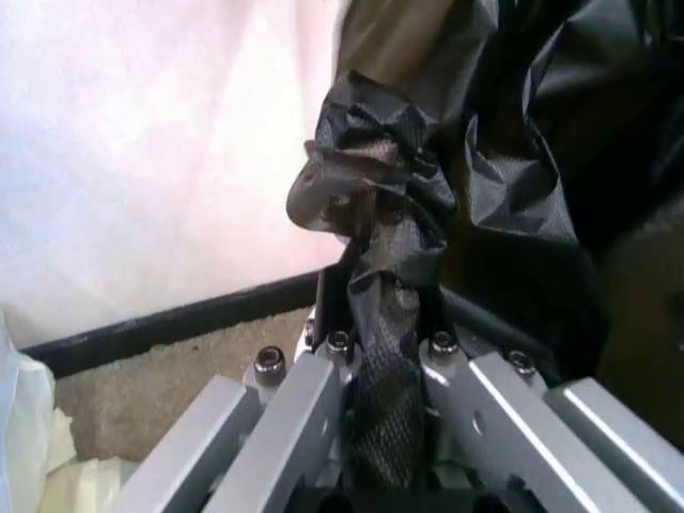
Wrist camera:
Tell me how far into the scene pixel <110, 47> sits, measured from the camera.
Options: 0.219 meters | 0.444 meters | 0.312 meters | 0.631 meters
0.312 meters
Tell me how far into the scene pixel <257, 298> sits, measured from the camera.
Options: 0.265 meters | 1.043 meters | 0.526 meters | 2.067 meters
0.526 meters
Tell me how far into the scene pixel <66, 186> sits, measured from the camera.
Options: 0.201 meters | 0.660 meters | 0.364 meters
0.364 meters
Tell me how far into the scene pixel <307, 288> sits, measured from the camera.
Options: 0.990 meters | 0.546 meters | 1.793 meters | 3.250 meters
0.546 meters
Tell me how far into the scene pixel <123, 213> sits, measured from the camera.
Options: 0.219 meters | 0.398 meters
0.398 meters
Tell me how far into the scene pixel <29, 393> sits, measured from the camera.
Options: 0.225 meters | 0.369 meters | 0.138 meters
0.369 meters
